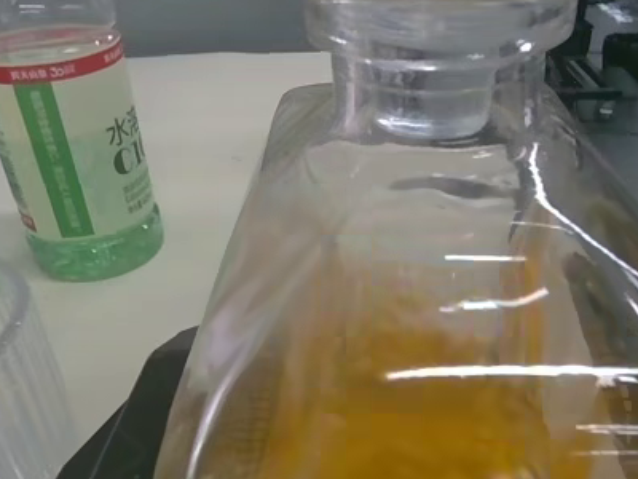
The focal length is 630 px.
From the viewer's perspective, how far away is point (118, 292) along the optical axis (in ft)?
0.97

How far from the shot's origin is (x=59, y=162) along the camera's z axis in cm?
27.5

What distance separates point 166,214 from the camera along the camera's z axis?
0.36m

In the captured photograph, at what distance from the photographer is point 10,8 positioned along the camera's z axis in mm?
250

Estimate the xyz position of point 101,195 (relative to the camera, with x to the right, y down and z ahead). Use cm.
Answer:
(-9.6, -1.9, 28.7)

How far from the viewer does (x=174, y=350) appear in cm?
8.4

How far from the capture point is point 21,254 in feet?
1.08

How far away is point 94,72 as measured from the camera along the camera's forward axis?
10.63 inches

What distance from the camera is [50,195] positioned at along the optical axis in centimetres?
28.2

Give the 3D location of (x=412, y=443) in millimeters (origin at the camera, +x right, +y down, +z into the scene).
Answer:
(12, 27, 80)

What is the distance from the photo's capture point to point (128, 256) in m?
0.30

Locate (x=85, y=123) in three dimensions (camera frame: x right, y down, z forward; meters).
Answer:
(-0.097, -0.048, 0.272)
